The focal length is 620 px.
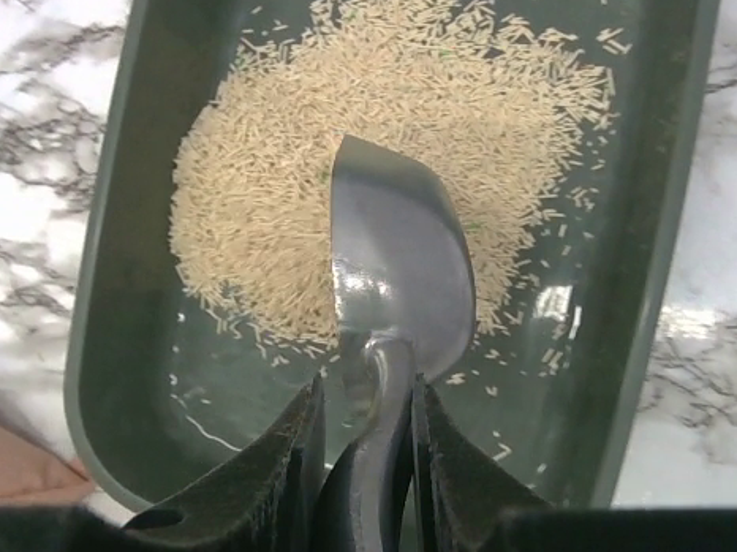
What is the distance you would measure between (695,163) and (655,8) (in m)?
0.08

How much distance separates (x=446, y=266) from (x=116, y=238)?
0.20 m

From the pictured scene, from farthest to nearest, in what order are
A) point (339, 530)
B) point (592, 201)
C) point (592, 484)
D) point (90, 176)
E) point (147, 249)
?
point (90, 176) > point (147, 249) > point (592, 201) > point (592, 484) > point (339, 530)

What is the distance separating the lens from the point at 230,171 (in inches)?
13.93

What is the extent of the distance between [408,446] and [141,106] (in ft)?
0.82

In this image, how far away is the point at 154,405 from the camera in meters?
0.34

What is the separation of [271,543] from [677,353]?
27.5 centimetres

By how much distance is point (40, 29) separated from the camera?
393mm

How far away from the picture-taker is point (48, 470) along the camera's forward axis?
1.161 ft

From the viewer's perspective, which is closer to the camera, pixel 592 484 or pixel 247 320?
pixel 592 484

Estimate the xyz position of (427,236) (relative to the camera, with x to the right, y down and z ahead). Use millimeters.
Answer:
(16, -11, 170)

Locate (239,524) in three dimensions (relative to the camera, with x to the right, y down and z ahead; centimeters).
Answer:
(-1.4, 2.8, 6.8)

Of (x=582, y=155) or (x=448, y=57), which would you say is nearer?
(x=582, y=155)

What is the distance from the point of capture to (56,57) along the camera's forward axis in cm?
38.9

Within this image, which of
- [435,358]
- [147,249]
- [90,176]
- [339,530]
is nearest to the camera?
[339,530]

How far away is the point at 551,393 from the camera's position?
1.003 ft

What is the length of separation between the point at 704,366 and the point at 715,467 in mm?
50

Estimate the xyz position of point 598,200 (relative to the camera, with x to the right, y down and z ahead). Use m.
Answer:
(0.116, -0.038, 0.309)

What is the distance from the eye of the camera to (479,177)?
12.75 inches

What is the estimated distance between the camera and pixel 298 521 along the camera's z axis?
0.10m

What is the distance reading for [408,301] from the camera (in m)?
0.16

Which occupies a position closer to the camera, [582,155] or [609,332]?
[609,332]

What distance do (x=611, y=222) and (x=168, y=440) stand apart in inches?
10.19
